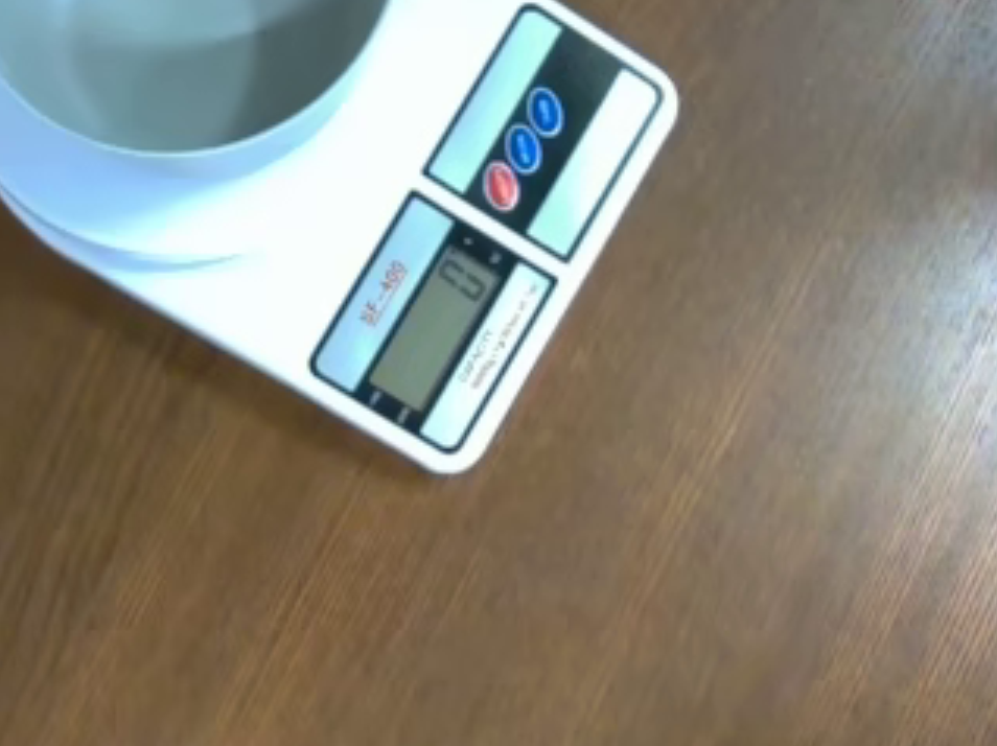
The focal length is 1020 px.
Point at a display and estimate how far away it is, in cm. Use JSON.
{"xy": [449, 305], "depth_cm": 32.8}
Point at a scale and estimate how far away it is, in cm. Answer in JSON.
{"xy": [371, 267], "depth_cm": 32.5}
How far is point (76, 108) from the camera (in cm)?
30.2
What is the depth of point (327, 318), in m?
0.323
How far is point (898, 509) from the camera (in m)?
0.342
